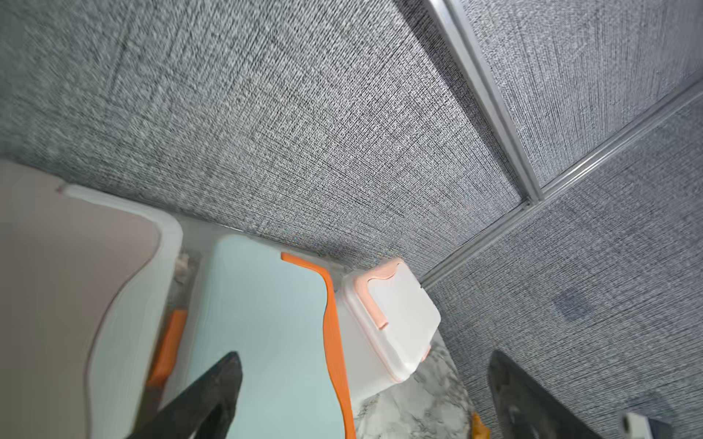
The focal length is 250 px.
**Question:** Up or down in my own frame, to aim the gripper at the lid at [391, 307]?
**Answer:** Down

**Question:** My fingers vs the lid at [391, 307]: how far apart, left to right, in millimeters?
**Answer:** Right: 51mm

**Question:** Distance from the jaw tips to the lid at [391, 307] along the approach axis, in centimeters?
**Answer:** 22cm

